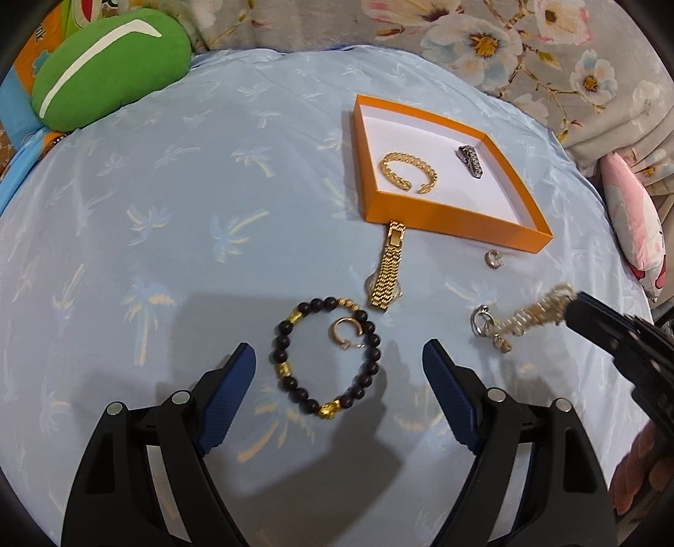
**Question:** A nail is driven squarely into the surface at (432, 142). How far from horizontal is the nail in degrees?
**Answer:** 88

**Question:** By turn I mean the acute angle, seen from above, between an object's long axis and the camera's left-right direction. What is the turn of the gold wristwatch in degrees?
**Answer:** 72

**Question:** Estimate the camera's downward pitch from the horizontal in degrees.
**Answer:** 58

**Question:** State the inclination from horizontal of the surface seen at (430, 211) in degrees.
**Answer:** 88

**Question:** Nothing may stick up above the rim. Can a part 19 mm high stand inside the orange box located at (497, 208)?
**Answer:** Yes.

